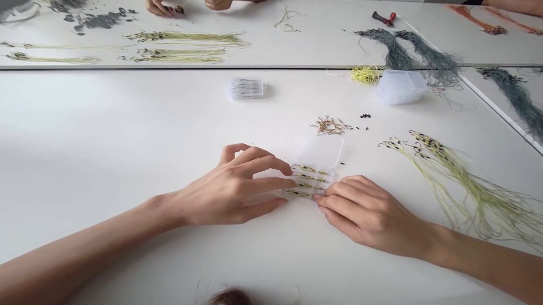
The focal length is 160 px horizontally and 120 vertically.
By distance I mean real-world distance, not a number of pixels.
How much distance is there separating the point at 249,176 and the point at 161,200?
9.4 cm

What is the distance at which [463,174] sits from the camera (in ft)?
0.710

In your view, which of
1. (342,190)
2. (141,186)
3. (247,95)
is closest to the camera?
(342,190)

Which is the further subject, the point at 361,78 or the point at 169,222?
the point at 361,78

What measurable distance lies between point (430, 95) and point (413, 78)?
105 millimetres

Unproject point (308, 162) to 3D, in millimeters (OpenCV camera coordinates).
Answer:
(59, 22, 241)

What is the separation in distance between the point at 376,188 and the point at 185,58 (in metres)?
0.502

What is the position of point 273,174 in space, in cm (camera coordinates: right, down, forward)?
(0.4, 4.0, 21.8)

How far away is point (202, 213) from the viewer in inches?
6.45

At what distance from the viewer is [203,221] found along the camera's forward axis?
16.8 centimetres

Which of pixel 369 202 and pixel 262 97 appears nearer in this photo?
pixel 369 202

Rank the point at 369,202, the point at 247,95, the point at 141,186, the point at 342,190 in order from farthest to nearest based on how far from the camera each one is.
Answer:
the point at 141,186 → the point at 247,95 → the point at 342,190 → the point at 369,202

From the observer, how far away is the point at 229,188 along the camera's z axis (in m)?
0.156

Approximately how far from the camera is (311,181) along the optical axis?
0.736 feet

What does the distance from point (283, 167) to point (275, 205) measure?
6.3 cm

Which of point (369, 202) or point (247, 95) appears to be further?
point (247, 95)

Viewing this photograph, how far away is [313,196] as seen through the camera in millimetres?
209

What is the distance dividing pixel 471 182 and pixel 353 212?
241 mm

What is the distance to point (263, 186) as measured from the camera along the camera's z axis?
6.83 inches

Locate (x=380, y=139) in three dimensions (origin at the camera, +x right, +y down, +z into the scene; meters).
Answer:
(0.193, -0.030, 0.259)

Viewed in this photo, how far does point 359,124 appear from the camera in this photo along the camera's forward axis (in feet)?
0.920

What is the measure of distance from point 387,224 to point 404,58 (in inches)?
19.71

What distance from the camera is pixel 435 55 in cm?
35.7
